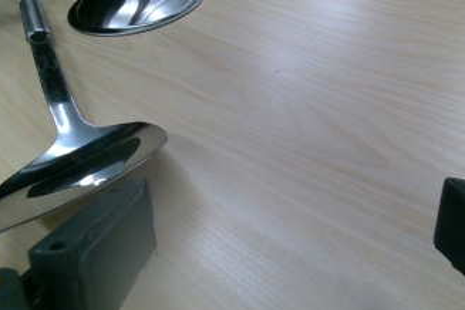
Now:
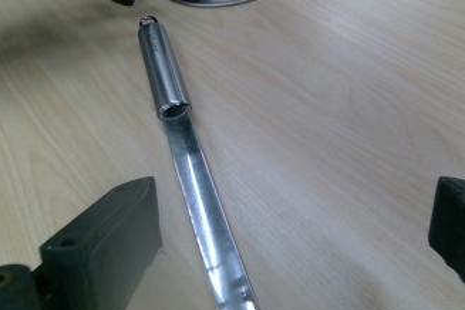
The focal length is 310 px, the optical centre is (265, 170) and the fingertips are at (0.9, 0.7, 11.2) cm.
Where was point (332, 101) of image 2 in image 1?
[226, 96]
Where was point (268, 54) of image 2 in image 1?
[171, 67]
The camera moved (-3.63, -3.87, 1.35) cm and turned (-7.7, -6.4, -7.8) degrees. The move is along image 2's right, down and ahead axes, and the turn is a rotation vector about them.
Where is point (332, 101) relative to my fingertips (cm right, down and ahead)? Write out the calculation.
Same point in image 1: (226, 96)
Lens distortion: small
With the camera's turn undone = (226, 96) rotated by (7.7, 6.4, 7.8) degrees = (274, 48)
Disparity in x = 274 - 332 = -58 px
Pixels from centre = 274 - 265 = 9 px
Depth = (focal length * move right - pixels from centre * move ahead) / disparity = (310 * (-3.63) - 9 * 1.35) / (-58) = (-1125.3 - 12.15) / (-58) = -1137.45 / (-58) = 19.6 cm
Right of the camera = (x - centre x) * depth / focal length = (332 - 265) * 19.6 / 310 = 4.2 cm
Down from the camera = (y - centre y) * depth / focal length = (101 - 170) * 19.6 / 310 = -4.4 cm
From the fingertips = (right, down, depth) - fingertips = (4.2, -4.4, 19.6) - (0.9, 0.7, 11.2) = (3.3, -5.1, 8.4) cm
Between the fingers? no
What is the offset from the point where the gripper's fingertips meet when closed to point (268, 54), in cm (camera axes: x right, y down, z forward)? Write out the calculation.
Same point in image 1: (171, 67)
Lens distortion: small
With the camera's turn undone = (171, 67) rotated by (7.7, 6.4, 7.8) degrees = (221, 12)
Disparity in x = 221 - 268 = -47 px
Pixels from centre = 221 - 265 = -44 px
Depth = (focal length * move right - pixels from centre * move ahead) / disparity = (310 * (-3.63) - (-44) * 1.35) / (-47) = (-1125.3 - (-59.4)) / (-47) = -1065.9 / (-47) = 22.7 cm
Right of the camera = (x - centre x) * depth / focal length = (268 - 265) * 22.7 / 310 = 0.2 cm
Down from the camera = (y - centre y) * depth / focal length = (54 - 170) * 22.7 / 310 = -8.5 cm
From the fingertips = (right, down, depth) - fingertips = (0.2, -8.5, 22.7) - (0.9, 0.7, 11.2) = (-0.7, -9.2, 11.5) cm
Between the fingers? no
